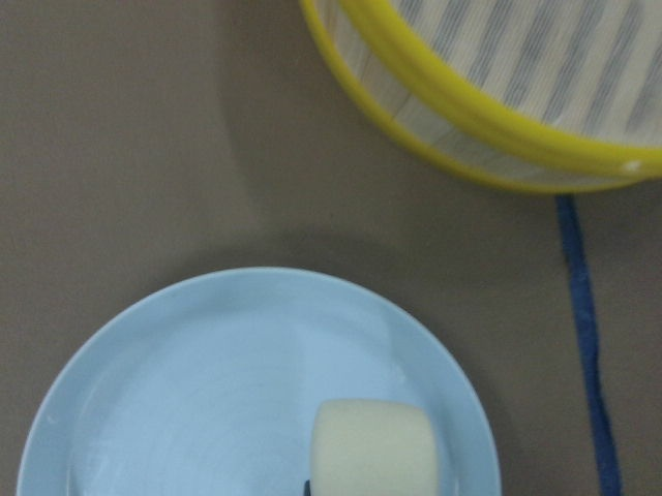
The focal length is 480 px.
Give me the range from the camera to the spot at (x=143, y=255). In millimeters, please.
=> Roughly 215 mm.
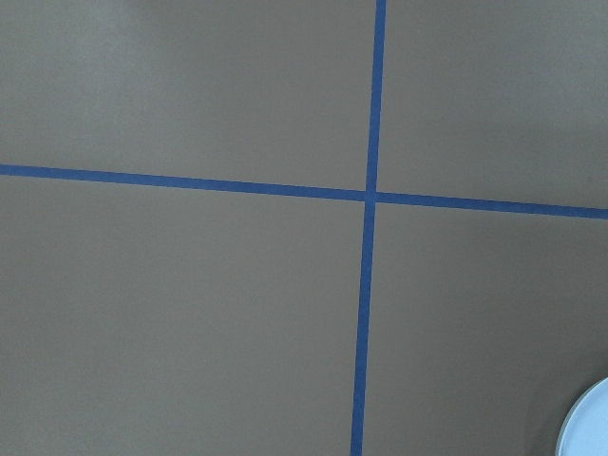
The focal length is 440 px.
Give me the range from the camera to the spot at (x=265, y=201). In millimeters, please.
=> Roughly 390 mm.
